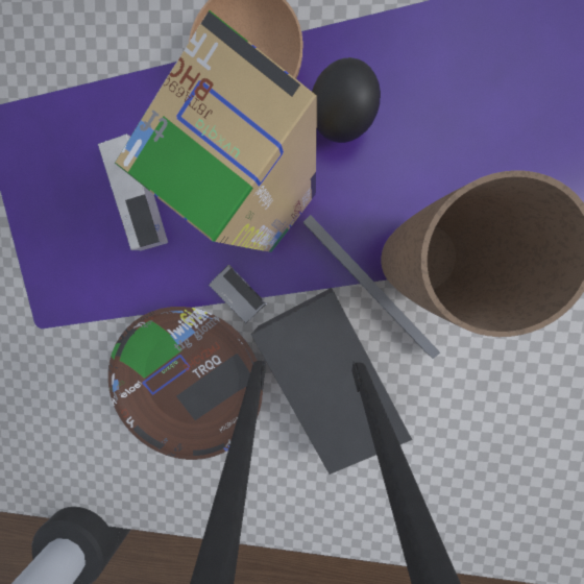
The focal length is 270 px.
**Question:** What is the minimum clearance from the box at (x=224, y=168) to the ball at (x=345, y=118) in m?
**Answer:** 0.037

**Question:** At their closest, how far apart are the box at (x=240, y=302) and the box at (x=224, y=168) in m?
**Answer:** 0.037

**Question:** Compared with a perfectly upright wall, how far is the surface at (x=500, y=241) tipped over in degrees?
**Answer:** 4

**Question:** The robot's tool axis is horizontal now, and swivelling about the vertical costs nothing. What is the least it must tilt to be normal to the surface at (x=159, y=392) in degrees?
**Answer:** 90

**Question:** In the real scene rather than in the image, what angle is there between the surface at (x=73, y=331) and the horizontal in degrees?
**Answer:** 1

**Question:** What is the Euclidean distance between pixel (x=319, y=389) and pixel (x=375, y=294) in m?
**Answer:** 0.102

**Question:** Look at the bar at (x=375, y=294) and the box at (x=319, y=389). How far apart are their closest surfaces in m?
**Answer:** 0.023

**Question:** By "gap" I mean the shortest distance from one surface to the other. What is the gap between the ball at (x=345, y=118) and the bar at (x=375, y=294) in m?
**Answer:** 0.064

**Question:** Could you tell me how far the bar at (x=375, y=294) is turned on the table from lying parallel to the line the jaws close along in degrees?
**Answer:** 45

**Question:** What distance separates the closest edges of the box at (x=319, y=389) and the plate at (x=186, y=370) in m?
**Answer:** 0.011

